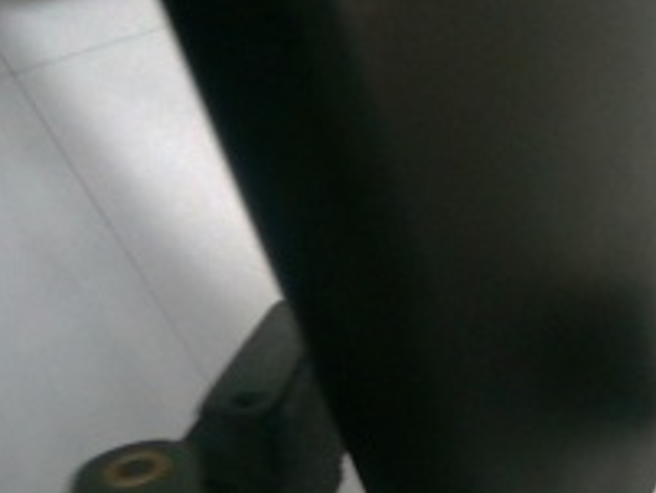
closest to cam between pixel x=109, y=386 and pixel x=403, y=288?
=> Pixel x=403, y=288, it seems.
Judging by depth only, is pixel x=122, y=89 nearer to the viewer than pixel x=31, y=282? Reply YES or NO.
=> NO
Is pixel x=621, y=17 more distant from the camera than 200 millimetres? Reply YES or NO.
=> NO
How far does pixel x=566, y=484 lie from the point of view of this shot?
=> I'd say 68 millimetres.
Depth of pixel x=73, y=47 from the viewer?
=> Estimated at 247 millimetres.
